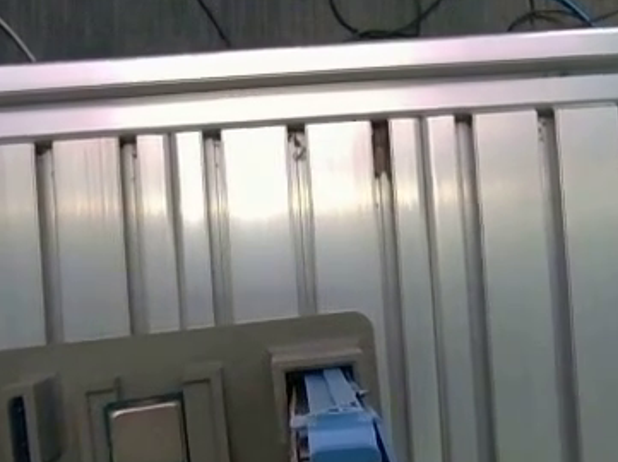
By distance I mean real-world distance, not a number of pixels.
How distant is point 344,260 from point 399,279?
0.028 meters

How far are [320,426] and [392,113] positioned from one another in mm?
196

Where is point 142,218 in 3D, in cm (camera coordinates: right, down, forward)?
(-7.8, -0.6, 32.1)

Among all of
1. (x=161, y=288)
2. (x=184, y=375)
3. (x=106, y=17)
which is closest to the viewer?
(x=184, y=375)

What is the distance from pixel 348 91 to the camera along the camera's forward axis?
12.98 inches

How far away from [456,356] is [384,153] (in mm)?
103

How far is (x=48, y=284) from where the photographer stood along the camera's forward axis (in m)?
0.319

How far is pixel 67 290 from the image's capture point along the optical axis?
31.7cm

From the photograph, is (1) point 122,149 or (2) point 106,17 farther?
(2) point 106,17

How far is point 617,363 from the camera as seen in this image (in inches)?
12.70

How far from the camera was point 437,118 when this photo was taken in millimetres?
328

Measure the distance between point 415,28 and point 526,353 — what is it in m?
0.967

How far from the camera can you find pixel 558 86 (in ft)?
1.084

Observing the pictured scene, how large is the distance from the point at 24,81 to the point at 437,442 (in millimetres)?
259

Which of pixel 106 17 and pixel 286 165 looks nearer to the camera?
pixel 286 165

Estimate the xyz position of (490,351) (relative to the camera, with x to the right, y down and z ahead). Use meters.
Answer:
(0.086, 0.057, 0.321)

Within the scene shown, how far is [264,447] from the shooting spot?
30.3 cm

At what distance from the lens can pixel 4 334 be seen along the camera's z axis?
1.029ft

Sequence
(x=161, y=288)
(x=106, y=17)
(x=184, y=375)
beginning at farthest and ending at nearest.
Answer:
(x=106, y=17) > (x=161, y=288) > (x=184, y=375)

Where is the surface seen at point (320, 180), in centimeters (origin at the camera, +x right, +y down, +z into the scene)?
(0.6, -2.4, 32.5)

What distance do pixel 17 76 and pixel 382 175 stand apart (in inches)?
7.07

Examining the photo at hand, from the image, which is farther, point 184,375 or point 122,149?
point 122,149

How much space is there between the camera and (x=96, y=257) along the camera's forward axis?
318mm
